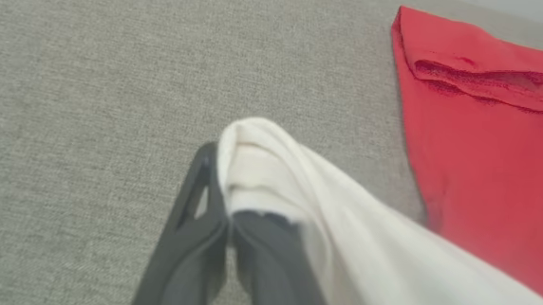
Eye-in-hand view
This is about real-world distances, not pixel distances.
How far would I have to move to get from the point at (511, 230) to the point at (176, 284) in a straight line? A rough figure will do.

19 centimeters

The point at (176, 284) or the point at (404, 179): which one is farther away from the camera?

the point at (404, 179)

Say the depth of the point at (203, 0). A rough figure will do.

29 centimeters

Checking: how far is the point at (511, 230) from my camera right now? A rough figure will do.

22 centimeters

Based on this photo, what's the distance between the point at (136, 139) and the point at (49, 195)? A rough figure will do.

4 centimeters

